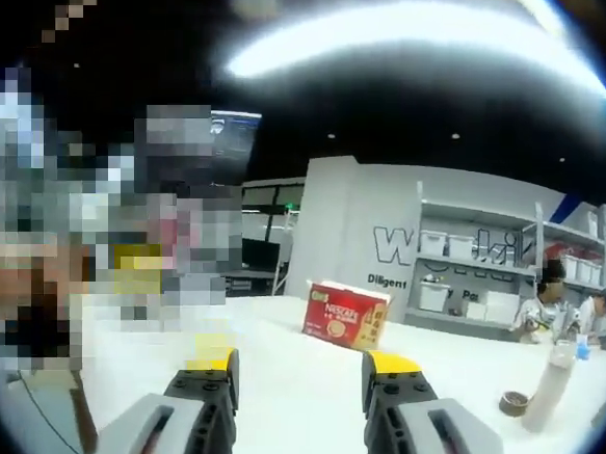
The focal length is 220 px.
The straight-line distance between pixel <458, 119> and the white bench at <289, 381> is 2681 mm.
The camera is separated from pixel <474, 291> by 2015 mm.
The nearer to the camera, of pixel <269, 378> and pixel <339, 324>, is pixel <269, 378>.
Measured from the camera, the white bench at <289, 381> is 343 mm away.
Of pixel <400, 240> and pixel <243, 414>, the one sitting further away is pixel <400, 240>.
